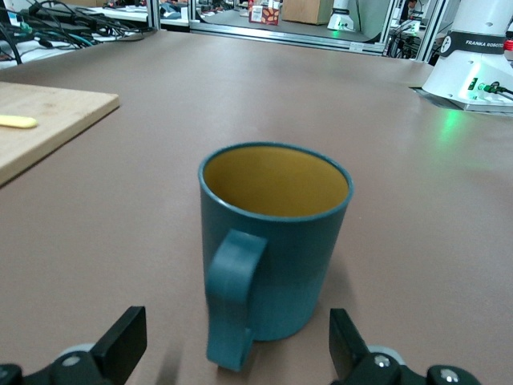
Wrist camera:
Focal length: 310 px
**how much further does the gripper need to advance to be level with the cup at x=275, y=198
No need to be exact.**
2 inches

**Do I correct left or right to get aligned with the cup at x=275, y=198?**
Right

**To aim at the cup at x=275, y=198, must I shift up or down in what my camera sees?**
Up

